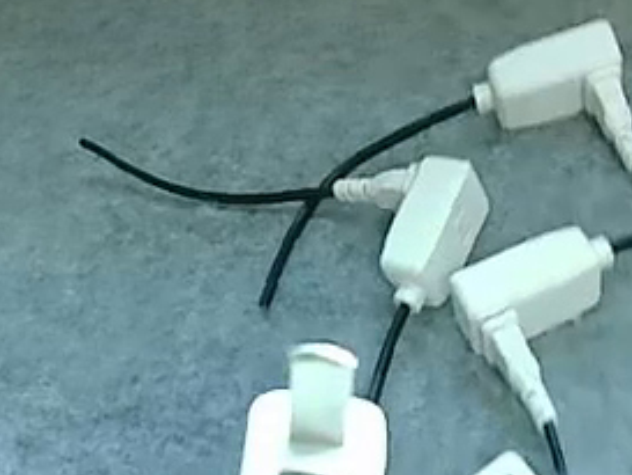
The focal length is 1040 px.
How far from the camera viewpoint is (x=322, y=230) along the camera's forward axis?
0.414 m

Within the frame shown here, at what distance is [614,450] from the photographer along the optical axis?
32.6 centimetres

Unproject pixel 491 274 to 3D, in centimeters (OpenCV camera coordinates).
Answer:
(5.9, 1.2, 34.6)

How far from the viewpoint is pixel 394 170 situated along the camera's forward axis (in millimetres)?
422

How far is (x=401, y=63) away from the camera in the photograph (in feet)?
1.504

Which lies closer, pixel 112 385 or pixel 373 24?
pixel 112 385

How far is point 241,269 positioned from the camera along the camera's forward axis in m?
0.413

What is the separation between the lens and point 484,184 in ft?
1.327

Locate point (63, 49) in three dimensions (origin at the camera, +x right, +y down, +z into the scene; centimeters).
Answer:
(-12.4, -9.2, 53.0)

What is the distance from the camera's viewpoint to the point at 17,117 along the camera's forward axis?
51.0 centimetres

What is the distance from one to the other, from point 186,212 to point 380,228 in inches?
3.41

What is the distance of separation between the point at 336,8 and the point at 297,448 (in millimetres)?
400

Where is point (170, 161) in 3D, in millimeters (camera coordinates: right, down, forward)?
(-64, -33, 461)

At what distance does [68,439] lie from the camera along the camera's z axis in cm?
38.8

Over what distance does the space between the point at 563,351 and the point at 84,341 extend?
18.7 cm

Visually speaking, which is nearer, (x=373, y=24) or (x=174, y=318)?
(x=174, y=318)

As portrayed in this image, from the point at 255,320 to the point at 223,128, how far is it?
106mm

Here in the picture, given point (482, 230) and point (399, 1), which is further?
point (399, 1)

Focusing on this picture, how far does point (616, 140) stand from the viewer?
39.3 cm

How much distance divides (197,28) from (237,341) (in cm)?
18.4

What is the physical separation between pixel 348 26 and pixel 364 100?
4.9 cm
